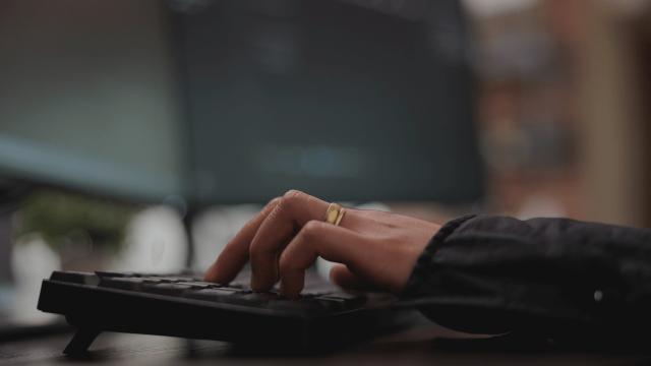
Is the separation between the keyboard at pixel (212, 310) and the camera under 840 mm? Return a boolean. True
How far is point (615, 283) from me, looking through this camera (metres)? I'd say 0.541 m.
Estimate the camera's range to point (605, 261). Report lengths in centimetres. Looks like 54.4 cm.
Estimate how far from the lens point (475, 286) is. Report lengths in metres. Roughly 0.545 m from the viewpoint.
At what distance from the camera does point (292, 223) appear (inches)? I'd estimate 23.7 in.
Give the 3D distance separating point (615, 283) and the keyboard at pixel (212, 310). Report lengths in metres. Somewhere around 0.193 m.
